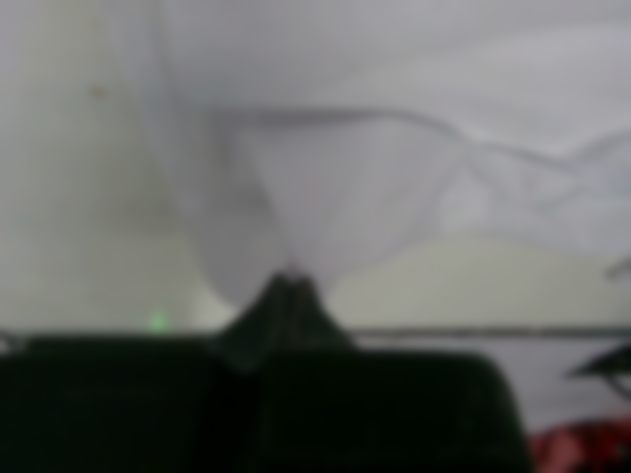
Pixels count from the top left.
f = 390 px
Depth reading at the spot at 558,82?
19.3 centimeters
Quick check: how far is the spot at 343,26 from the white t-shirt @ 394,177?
8.9 centimeters
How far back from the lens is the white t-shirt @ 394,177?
22.4 centimeters
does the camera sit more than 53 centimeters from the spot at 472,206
no
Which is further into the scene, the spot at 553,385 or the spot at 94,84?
the spot at 553,385
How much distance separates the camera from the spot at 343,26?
16.3 centimeters
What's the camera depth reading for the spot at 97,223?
23.0 centimeters
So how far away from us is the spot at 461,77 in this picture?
18.6 centimeters
